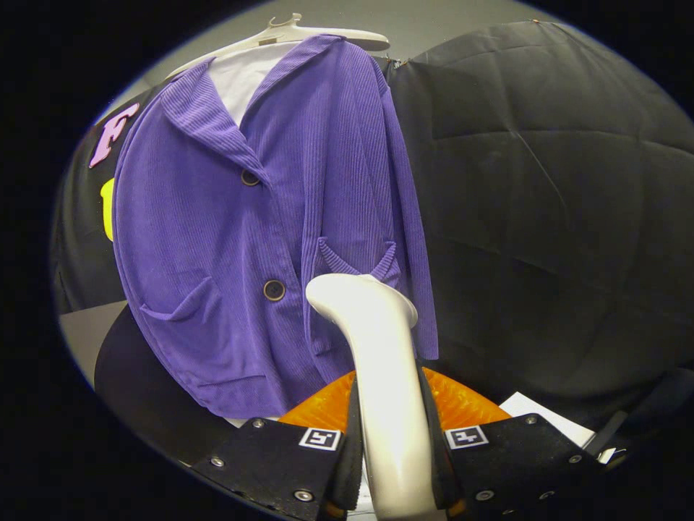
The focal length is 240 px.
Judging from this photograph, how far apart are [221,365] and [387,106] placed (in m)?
0.423

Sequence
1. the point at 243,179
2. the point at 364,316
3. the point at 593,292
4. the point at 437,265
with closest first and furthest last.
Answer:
the point at 364,316, the point at 243,179, the point at 593,292, the point at 437,265

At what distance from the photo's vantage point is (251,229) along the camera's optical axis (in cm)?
21.4

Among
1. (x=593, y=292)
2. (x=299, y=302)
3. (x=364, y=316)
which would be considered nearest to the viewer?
(x=364, y=316)

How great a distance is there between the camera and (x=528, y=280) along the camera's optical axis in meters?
0.447

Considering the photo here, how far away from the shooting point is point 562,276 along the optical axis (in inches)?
14.03

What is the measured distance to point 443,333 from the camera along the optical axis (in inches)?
30.93

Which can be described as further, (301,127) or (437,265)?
(437,265)

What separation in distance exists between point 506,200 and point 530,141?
7.68 inches

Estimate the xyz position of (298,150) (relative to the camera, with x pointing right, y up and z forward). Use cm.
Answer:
(-5.4, 12.5, 21.3)

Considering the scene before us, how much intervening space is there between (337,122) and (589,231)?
0.500 metres

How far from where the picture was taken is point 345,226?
0.240 meters

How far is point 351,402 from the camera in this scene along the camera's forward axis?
9.7 cm

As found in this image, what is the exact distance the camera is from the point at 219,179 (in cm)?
19.8

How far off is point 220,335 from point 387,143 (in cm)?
32.5

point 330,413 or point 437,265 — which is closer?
point 330,413

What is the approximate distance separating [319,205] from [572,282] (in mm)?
524

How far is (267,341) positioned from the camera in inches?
9.29

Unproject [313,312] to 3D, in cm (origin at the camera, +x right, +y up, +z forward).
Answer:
(-3.6, -6.1, 23.7)

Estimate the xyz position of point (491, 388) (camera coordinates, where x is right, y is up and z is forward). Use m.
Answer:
(0.463, -0.496, 0.572)

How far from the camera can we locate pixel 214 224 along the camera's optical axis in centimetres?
21.2

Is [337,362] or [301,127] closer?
[301,127]

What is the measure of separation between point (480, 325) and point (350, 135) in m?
0.682
